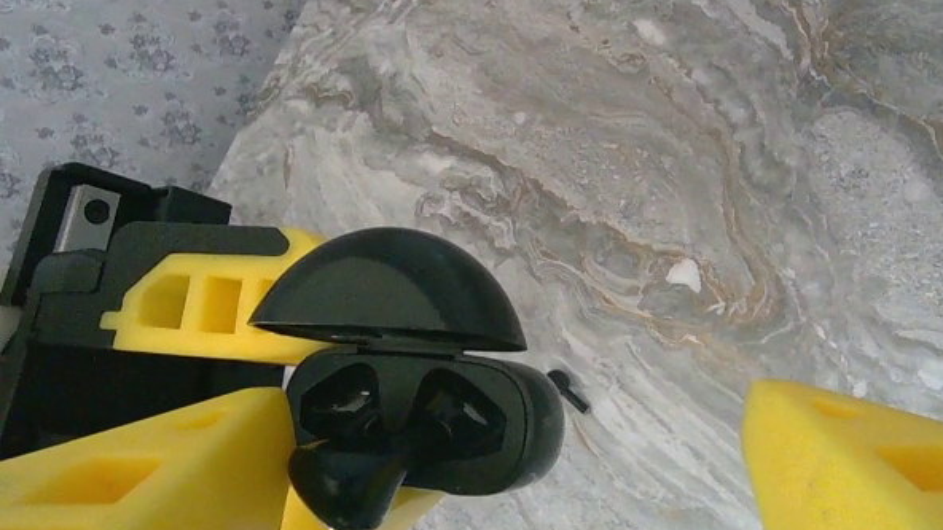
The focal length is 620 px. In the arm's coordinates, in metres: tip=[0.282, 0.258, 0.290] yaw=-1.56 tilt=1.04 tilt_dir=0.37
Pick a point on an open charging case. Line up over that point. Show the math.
Open charging case: pixel (422, 408)
Spot straight below the gripper: (529, 416)
Gap right in the image ≈ -0.018 m
Gap up in the image ≈ 0.002 m
Image right, in the arm's axes = (cos(yaw), sin(yaw)) = (cos(-1.56), sin(-1.56)) = (0.011, -1.000)
Image up, in the arm's axes = (-sin(yaw), cos(yaw)) = (1.000, 0.011)
Move = gap right * image right + gap up * image up = -0.018 * (0.011, -1.000) + 0.002 * (1.000, 0.011) = (0.002, 0.018) m
New position = tip + move = (0.282, 0.258) + (0.002, 0.018) = (0.284, 0.276) m
Length of the move = sqrt(0.002^2 + 0.018^2) = 0.018 m
Lined up already (within 0.02 m)? 0.018 < 0.02, so yes
